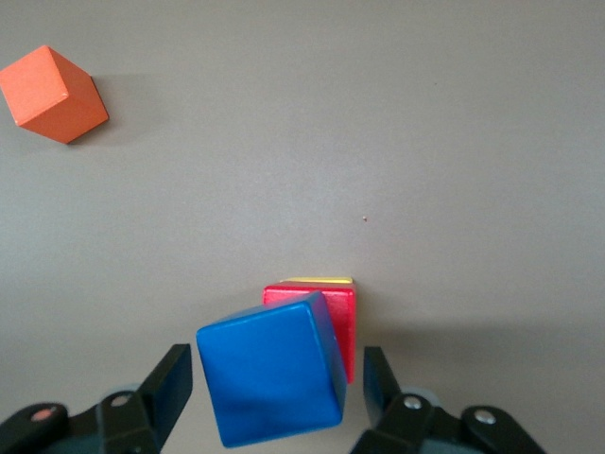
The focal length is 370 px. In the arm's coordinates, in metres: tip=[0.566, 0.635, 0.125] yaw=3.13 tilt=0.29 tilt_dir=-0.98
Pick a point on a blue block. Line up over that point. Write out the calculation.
Blue block: at (271, 359)
Going straight down, the gripper lands at: (280, 361)
Gap right in the picture ≈ 0.002 m
Gap up in the picture ≈ 0.006 m
Picture right, in the arm's axes = (cos(yaw), sin(yaw)) = (cos(3.13), sin(3.13)) = (-1.000, 0.012)
Picture up, in the arm's axes = (-sin(yaw), cos(yaw)) = (-0.012, -1.000)
Move = gap right × picture right + gap up × picture up = 0.002 × (-1.000, 0.012) + 0.006 × (-0.012, -1.000) = (-0.002, -0.006) m
New position = tip + move = (0.566, 0.635) + (-0.002, -0.006) = (0.564, 0.629) m
Distance to move = √((-0.002)² + (-0.006)²) = 0.006 m
Lined up before the move (within 0.02 m)? 0.006 < 0.02, so yes
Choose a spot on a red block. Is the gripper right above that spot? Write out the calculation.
Red block: at (338, 295)
Going straight down, the gripper lands at: (280, 361)
Gap right in the picture ≈ 0.025 m
Gap up in the picture ≈ 0.027 m
Picture right, in the arm's axes = (cos(yaw), sin(yaw)) = (cos(3.13), sin(3.13)) = (-1.000, 0.012)
Picture up, in the arm's axes = (-sin(yaw), cos(yaw)) = (-0.012, -1.000)
Move = gap right × picture right + gap up × picture up = 0.025 × (-1.000, 0.012) + 0.027 × (-0.012, -1.000) = (-0.025, -0.027) m
New position = tip + move = (0.566, 0.635) + (-0.025, -0.027) = (0.541, 0.608) m
Distance to move = √((-0.025)² + (-0.027)²) = 0.037 m
Lined up (within 0.02 m)? 0.037 ≥ 0.02, so no
